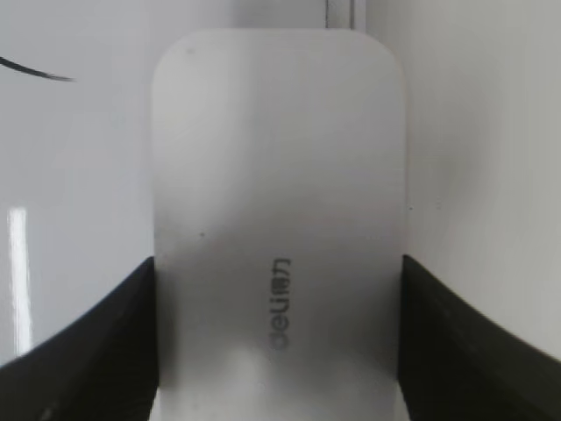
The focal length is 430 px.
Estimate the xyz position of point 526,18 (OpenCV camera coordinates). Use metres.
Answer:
(0.113, -0.081, 0.201)

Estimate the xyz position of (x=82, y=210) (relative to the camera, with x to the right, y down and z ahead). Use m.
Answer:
(-0.096, 0.008, 0.207)

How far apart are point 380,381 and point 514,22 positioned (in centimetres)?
17.9

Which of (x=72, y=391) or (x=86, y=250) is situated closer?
(x=72, y=391)

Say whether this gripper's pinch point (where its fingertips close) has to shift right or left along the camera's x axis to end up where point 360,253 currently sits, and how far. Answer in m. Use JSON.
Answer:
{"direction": "right", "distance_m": 0.020}

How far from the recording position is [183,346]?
0.103 meters

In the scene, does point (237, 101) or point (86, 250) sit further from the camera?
point (86, 250)

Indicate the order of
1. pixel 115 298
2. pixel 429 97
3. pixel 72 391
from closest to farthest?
pixel 72 391, pixel 115 298, pixel 429 97

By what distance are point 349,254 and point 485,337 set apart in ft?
0.111

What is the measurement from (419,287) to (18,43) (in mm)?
210

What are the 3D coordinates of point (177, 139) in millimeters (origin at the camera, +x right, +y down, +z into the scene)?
(-24, -13, 100)

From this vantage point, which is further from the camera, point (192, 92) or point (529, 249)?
point (529, 249)

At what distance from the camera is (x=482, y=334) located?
0.080 m

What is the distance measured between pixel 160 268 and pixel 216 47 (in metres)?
0.054

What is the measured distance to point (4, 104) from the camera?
20.6 centimetres

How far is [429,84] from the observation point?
0.671ft

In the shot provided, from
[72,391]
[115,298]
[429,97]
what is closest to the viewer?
[72,391]

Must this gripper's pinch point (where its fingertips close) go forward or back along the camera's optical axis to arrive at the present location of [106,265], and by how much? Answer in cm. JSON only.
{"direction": "forward", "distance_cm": 8.7}

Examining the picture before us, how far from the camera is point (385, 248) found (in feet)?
0.340

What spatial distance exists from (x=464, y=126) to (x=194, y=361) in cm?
16.4

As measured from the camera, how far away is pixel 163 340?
0.344 feet

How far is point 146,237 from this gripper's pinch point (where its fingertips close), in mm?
107

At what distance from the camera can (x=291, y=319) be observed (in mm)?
103

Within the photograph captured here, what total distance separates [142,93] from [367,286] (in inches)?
5.86

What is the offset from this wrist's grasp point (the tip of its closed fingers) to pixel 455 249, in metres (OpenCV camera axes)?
(0.084, 0.001, 0.087)

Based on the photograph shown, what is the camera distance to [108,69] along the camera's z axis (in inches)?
8.00

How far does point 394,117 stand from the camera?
0.101 m
